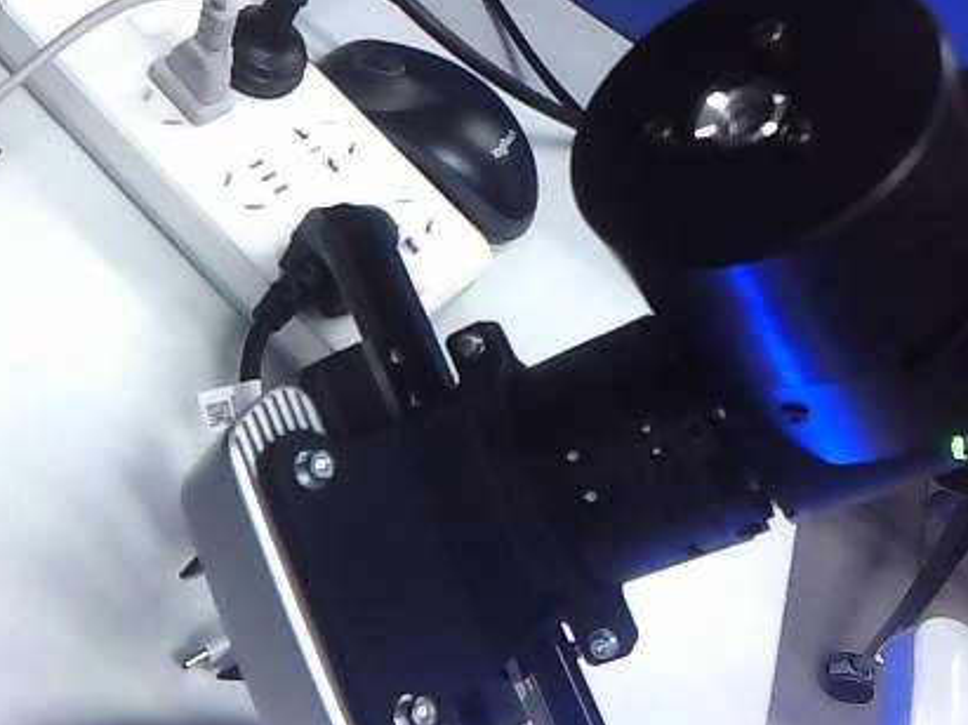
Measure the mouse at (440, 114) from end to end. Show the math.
Physical size ≈ 9.8 cm
Edges: (367, 40), (533, 208)
Size in pixels = √((533 - 367)² + (208 - 40)²) = 236 px
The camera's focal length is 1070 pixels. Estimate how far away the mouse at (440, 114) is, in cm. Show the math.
Distance from the camera = focal length × physical size / size in pixels = 1070 × 9.8 / 236 = 44.4 cm
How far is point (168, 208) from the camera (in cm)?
36.7
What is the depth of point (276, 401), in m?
0.187
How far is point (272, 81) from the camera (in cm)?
39.0
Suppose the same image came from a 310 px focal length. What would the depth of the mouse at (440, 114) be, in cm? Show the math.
Distance from the camera = focal length × physical size / size in pixels = 310 × 9.8 / 236 = 12.9 cm
